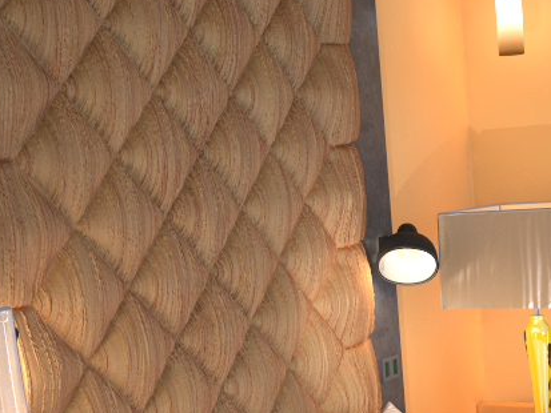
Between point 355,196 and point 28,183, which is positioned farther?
point 355,196

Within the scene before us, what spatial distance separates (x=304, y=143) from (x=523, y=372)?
151 cm

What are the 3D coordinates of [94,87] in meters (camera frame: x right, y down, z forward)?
(-0.38, -0.25, 2.62)

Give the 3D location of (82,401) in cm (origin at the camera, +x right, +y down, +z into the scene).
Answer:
(-41, 42, 255)

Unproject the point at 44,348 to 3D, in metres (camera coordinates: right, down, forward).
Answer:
(-0.46, 0.29, 2.45)

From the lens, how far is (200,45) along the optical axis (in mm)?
2963

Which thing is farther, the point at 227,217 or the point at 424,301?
the point at 424,301

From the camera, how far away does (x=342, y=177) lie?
11.2 ft

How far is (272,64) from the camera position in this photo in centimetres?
316

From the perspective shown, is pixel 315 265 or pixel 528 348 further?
pixel 528 348

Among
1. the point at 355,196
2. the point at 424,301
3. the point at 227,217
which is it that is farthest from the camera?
the point at 424,301

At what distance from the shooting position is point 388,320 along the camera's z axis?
367cm

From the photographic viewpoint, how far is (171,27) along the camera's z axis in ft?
9.27

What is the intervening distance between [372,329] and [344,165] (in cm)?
51

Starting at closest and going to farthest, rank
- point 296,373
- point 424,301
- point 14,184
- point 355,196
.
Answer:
1. point 14,184
2. point 296,373
3. point 355,196
4. point 424,301

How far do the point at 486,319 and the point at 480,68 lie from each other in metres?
0.92

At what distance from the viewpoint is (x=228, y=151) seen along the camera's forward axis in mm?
2989

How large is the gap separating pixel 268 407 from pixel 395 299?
79 cm

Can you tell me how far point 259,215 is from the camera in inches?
122

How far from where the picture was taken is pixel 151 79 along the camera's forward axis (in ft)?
9.19

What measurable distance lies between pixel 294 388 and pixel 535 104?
5.12 ft

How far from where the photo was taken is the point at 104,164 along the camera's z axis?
264cm

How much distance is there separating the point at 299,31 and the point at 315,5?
14cm
